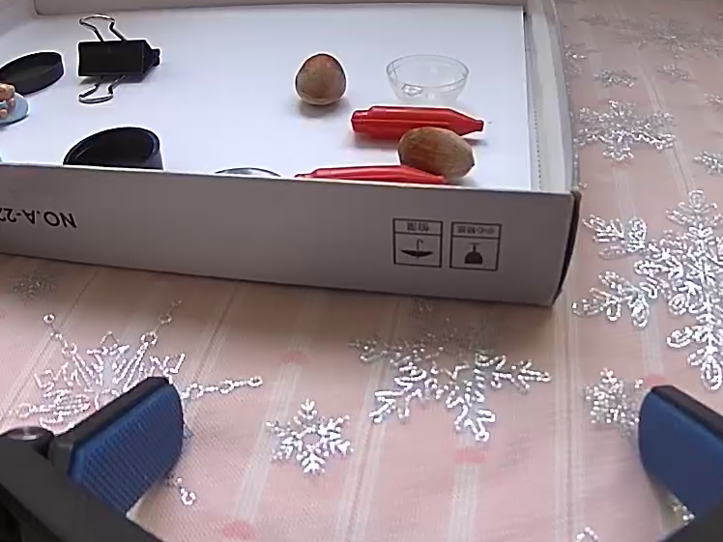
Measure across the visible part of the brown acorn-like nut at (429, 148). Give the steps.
Actual span: about 2.4 cm
Edge pixels: (399, 139), (473, 162)
Apparent span = sqrt((473 - 399)^2 + (162 - 139)^2) = 77 px
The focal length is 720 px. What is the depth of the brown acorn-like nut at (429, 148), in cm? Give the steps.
Depth = focal length * actual span / apparent span = 720 * 2.4 / 77 = 22.4 cm
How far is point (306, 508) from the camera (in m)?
0.137
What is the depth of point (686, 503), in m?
0.110
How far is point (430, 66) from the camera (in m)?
0.298
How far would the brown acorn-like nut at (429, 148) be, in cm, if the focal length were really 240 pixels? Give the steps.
Depth = focal length * actual span / apparent span = 240 * 2.4 / 77 = 7.5 cm
